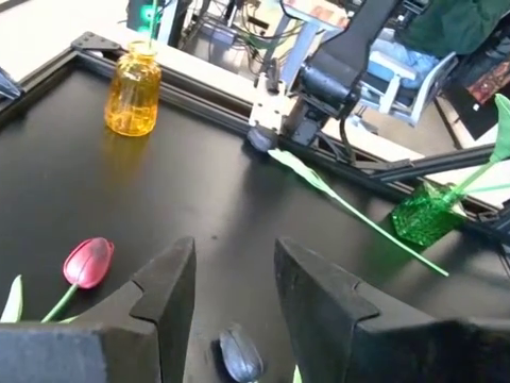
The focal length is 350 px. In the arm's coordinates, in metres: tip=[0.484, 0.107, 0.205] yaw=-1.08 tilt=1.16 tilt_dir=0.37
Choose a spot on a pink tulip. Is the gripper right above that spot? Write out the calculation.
Pink tulip: at (87, 262)
Going straight down, the gripper lands: below the image
Gap right in the image ≈ -0.066 m
Gap up in the image ≈ 0.102 m
Image right, in the arm's axes = (cos(yaw), sin(yaw)) = (cos(-1.08), sin(-1.08)) = (0.471, -0.882)
Image up, in the arm's axes = (-sin(yaw), cos(yaw)) = (0.882, 0.471)
Move = gap right · image right + gap up · image up = -0.066 · (0.471, -0.882) + 0.102 · (0.882, 0.471) = (0.059, 0.106) m
Goal = tip + move = (0.484, 0.107) + (0.059, 0.106) = (0.543, 0.213) m
Distance to move = √(0.059² + 0.106²) = 0.121 m
Lined up (within 0.02 m)? 0.121 ≥ 0.02, so no
